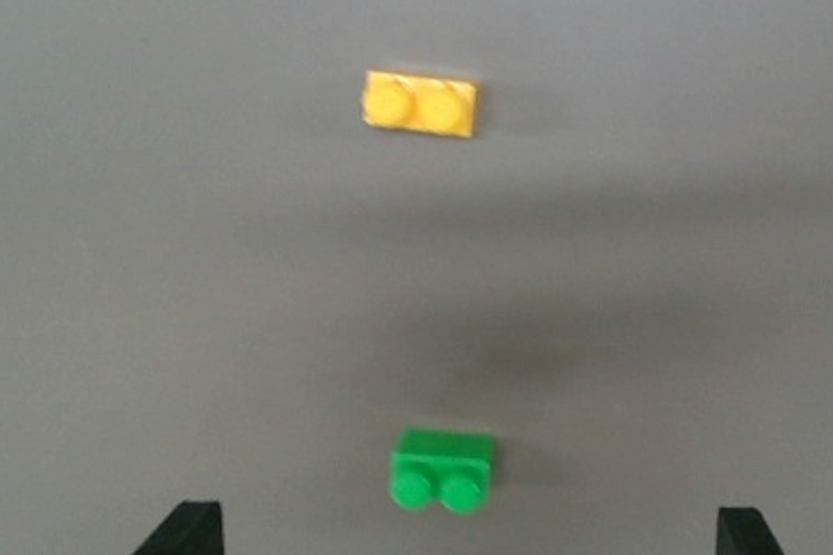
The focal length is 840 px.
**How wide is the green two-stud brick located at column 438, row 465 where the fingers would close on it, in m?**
I'd put it at 0.044 m.

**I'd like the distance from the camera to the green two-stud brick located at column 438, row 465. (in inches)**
Approximately 21.1 in.

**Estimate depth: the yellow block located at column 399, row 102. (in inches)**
The camera is 19.3 in from the yellow block located at column 399, row 102.

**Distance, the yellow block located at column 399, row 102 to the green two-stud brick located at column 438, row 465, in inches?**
Estimated: 9.2 in.

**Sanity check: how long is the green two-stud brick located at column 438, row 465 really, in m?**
Approximately 0.064 m.

